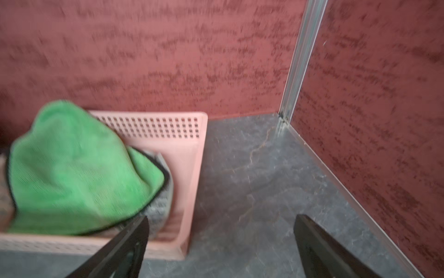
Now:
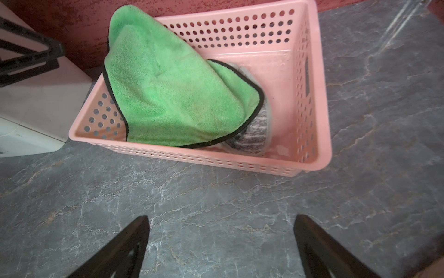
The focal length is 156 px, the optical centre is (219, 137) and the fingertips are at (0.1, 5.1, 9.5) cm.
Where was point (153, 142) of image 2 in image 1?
[41, 231]
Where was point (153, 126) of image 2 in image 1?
[51, 211]
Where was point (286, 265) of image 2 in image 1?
out of view
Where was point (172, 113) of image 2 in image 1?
[79, 196]
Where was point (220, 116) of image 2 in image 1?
[122, 198]
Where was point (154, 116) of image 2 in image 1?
[56, 199]
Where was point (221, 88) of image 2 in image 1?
[129, 173]
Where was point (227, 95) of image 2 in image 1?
[133, 179]
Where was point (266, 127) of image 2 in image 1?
[165, 208]
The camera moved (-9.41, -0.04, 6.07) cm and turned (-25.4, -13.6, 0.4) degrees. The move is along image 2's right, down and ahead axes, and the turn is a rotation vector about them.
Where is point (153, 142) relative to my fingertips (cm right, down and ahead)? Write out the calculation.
Same point in image 1: (41, 231)
Lens distortion: small, but non-square pixels can throw off triangulation
Depth by eye ≈ 28.3 cm
Right of the camera = (x - centre x) · depth / focal length = (153 - 219) · 28.3 / 156 = -12.0 cm
Down from the camera = (y - centre y) · depth / focal length = (142 - 137) · 28.3 / 156 = 0.9 cm
Offset = (right, down, depth) - fingertips = (-12.0, 0.9, 28.3) - (0.1, 5.1, 9.5) = (-12.1, -4.2, 18.8) cm
Between the fingers? no
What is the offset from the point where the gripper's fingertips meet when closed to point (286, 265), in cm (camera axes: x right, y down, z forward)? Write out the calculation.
Same point in image 1: out of view, so can't triangulate
Depth by eye ≈ 18.6 cm
Right of the camera ≈ 8.0 cm
Down from the camera ≈ 14.3 cm
Offset = (right, down, depth) - fingertips = (8.0, 14.3, 18.6) - (0.1, 5.1, 9.5) = (7.9, 9.2, 9.1) cm
Between the fingers? no
